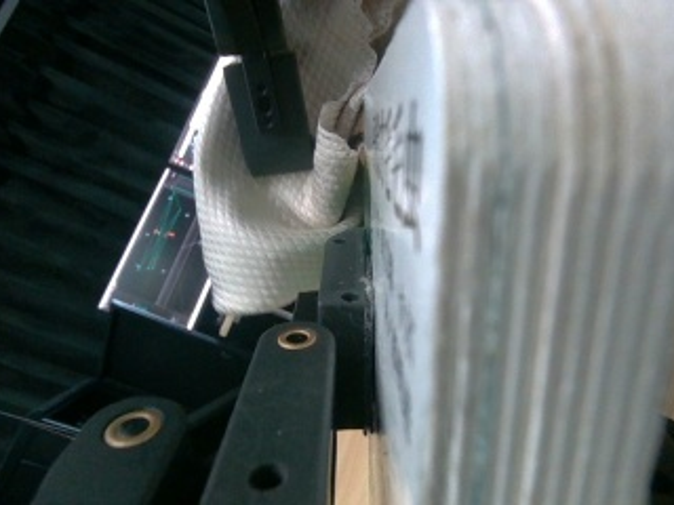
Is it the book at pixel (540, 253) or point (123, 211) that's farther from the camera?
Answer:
Point (123, 211).
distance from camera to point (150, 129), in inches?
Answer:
Estimated at 80.8 in.
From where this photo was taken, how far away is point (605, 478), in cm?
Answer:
About 5.3 cm.
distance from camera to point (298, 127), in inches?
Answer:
6.0 in from the camera.
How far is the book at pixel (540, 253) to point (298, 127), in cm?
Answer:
Best guess: 11.7 cm.
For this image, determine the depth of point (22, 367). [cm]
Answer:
About 183.3 cm.
